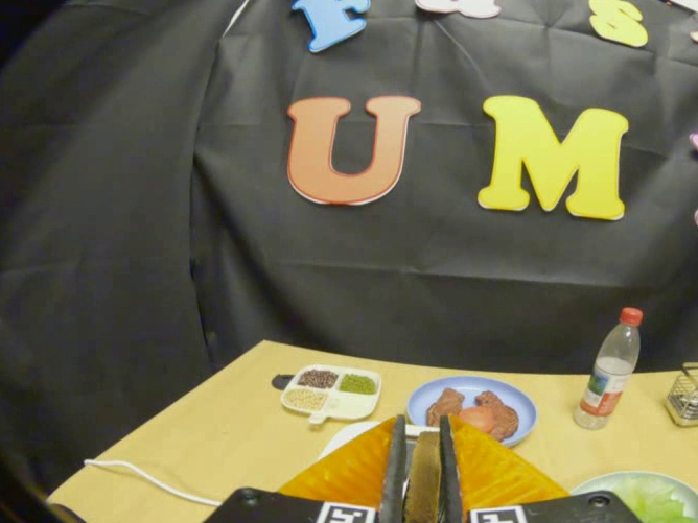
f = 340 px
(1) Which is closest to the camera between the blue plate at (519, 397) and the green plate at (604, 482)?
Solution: the green plate
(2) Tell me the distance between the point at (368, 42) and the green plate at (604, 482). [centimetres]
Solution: 112.6 cm
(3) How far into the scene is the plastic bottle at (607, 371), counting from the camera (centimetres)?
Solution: 35.2 cm
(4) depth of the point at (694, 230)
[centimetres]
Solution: 50.0 cm
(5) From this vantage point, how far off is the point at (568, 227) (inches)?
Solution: 25.2 in
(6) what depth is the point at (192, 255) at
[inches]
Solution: 32.1 in
